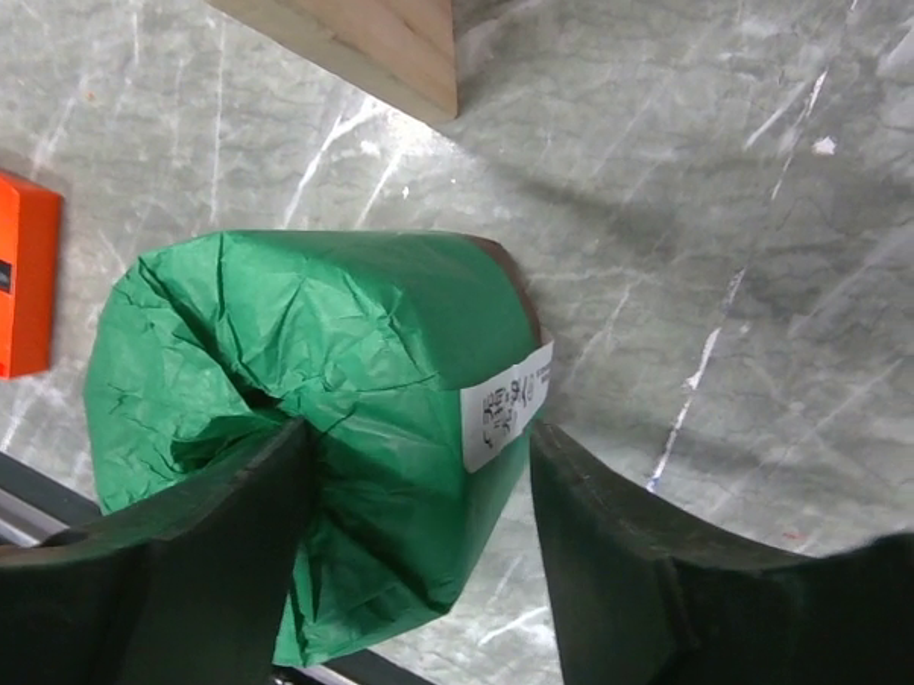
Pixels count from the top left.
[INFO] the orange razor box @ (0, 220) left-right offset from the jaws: left 8.4 inches
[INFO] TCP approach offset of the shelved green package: 0.4 inches
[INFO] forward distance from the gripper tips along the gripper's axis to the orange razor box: 6.2 inches
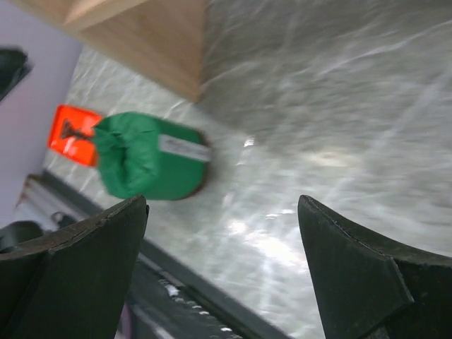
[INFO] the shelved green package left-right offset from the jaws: left 3.4 inches
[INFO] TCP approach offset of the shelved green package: 5.2 inches
